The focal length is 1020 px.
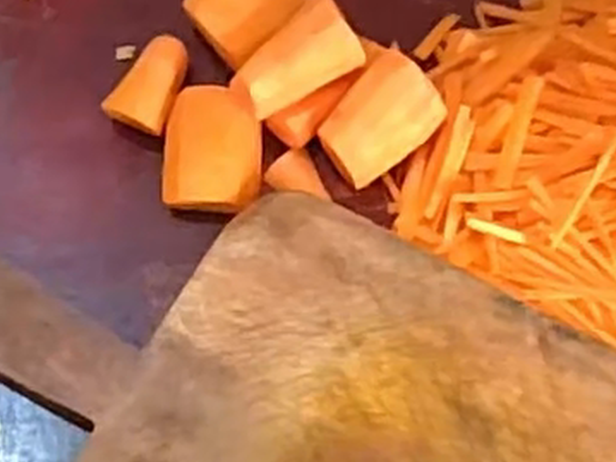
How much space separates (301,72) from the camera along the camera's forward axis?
446 millimetres

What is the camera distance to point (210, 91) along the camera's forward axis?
45.8cm

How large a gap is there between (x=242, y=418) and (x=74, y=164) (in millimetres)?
152

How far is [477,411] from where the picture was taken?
0.415 metres

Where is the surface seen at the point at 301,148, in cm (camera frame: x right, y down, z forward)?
(-0.4, -3.8, 47.4)

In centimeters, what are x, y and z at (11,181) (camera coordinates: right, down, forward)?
(-13.9, -2.3, 46.6)

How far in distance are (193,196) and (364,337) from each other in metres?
0.096

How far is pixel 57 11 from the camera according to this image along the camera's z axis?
51.7 cm

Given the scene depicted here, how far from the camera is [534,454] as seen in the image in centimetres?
41.0

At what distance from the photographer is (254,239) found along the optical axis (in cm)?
43.3

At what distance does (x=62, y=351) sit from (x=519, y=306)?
0.621 feet

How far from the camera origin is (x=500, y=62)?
47.1 centimetres

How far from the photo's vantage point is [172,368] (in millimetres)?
412

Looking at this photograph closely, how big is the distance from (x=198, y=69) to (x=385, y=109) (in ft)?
0.349

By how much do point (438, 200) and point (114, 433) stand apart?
172mm

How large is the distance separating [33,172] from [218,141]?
3.57 inches

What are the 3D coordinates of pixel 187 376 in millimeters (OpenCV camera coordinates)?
(-49, 58, 411)

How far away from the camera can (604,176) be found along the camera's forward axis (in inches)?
17.20
